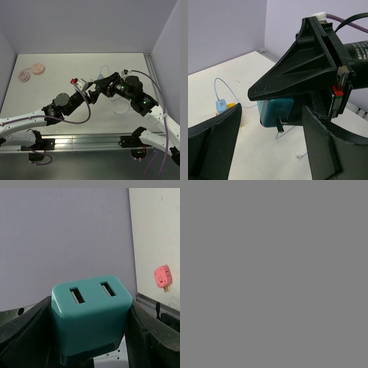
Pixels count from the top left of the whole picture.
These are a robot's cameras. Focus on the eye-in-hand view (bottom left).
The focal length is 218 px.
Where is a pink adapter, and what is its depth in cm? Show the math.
Location: (162, 277)
Edges: (160, 266), (167, 291)
Apparent size = sqrt((167 - 160)**2 + (291 - 266)**2) = 26 px
Physical size ~ 7.8 cm
Depth = focal length * physical size / apparent size = 218 * 7.8 / 26 = 65.4 cm
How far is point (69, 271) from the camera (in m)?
0.789
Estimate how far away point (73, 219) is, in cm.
77.5
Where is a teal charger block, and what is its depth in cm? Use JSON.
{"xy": [88, 312], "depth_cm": 10.5}
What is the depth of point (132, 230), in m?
0.831
